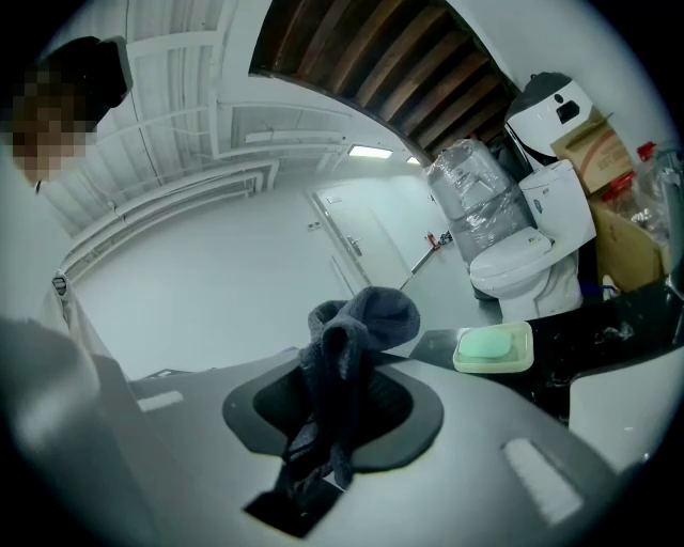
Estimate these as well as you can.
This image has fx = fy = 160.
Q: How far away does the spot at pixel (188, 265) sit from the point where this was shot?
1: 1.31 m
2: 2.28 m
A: 1
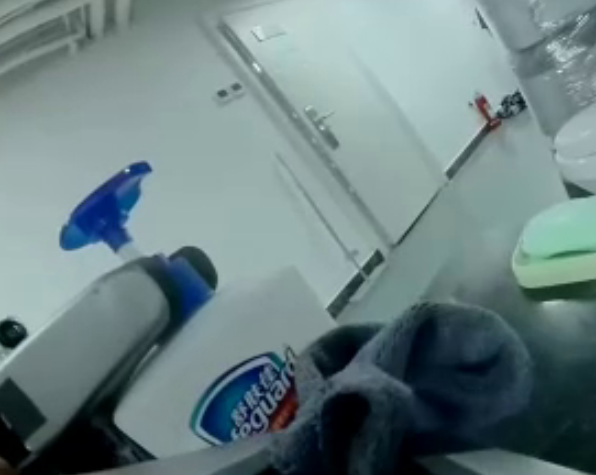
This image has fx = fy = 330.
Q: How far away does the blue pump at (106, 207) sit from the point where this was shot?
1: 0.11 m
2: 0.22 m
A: 1
